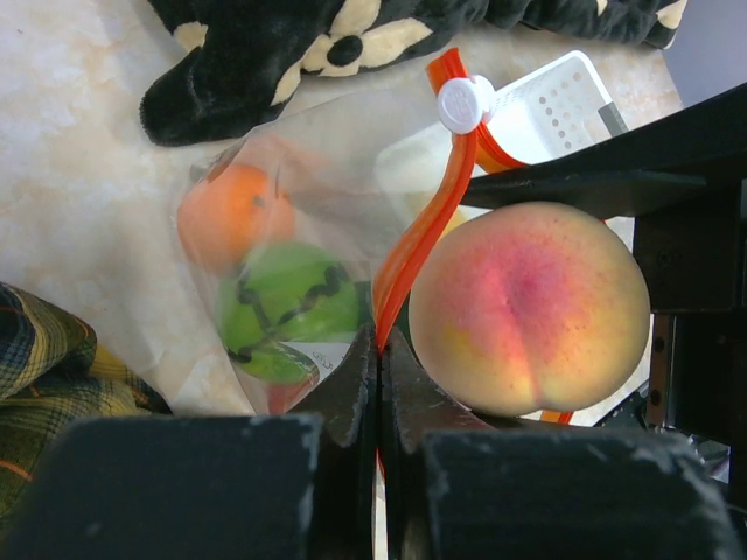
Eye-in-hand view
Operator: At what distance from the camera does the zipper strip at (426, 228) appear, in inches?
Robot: About 5.2in.
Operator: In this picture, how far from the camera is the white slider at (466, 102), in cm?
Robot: About 13.1cm.
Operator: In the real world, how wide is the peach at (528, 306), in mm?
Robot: About 74mm.
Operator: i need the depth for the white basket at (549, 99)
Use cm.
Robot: About 51.2cm.
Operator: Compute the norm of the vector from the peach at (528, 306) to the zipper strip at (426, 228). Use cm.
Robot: About 3.8cm.
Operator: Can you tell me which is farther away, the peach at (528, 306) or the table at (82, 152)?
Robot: The table.
